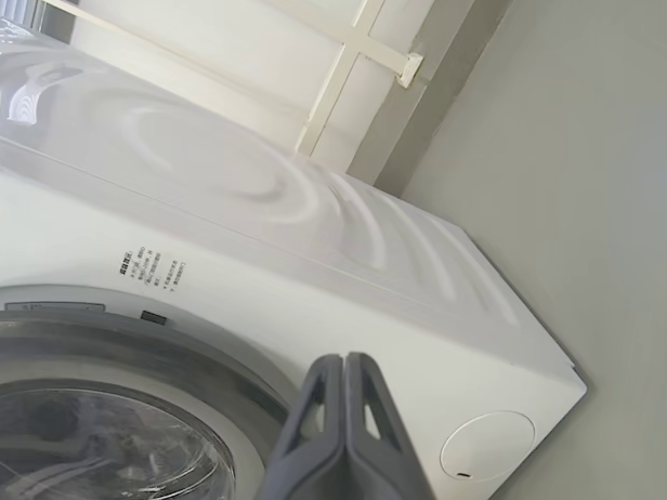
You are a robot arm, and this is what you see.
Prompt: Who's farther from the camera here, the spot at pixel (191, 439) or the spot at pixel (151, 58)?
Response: the spot at pixel (151, 58)

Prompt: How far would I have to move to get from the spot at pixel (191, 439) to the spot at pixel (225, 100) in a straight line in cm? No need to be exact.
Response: 76 cm

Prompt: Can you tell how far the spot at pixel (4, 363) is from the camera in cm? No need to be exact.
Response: 34 cm

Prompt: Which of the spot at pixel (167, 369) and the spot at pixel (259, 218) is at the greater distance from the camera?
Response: the spot at pixel (259, 218)

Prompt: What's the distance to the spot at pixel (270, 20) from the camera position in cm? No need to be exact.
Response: 99 cm

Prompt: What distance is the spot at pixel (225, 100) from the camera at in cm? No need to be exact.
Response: 103 cm

